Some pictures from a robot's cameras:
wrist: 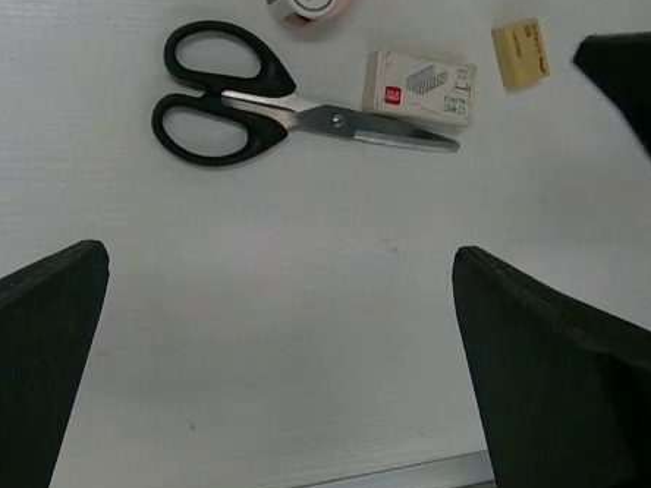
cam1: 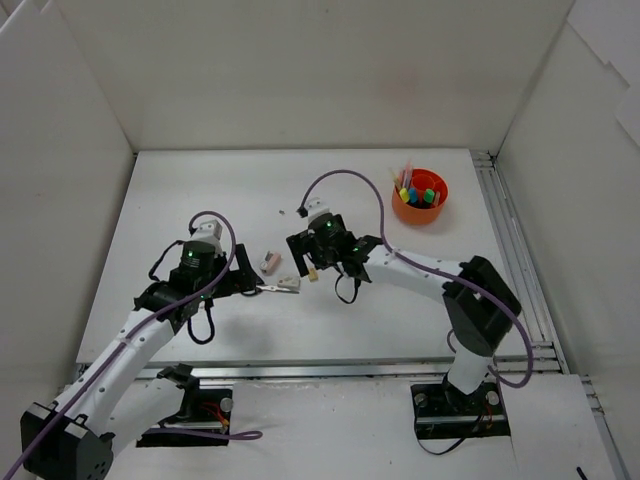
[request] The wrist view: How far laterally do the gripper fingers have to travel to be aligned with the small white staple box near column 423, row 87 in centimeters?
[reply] 6.5 centimetres right
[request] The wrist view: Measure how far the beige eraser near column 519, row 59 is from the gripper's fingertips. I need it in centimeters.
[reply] 20.9 centimetres
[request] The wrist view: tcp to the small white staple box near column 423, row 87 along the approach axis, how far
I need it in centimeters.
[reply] 13.3 centimetres
